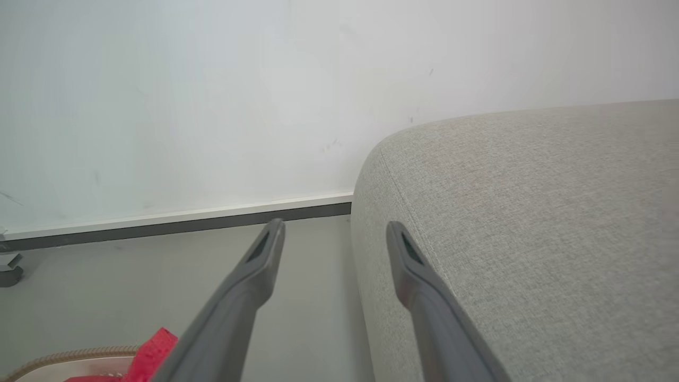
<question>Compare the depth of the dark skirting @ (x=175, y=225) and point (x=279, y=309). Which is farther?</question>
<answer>dark skirting @ (x=175, y=225)</answer>
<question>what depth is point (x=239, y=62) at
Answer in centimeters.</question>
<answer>48.0</answer>
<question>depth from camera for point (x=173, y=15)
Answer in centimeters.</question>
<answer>42.6</answer>
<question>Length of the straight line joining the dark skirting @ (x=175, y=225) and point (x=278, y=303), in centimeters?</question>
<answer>39.1</answer>
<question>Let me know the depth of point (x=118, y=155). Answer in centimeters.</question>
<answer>56.9</answer>
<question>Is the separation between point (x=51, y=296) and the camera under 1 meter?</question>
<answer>yes</answer>
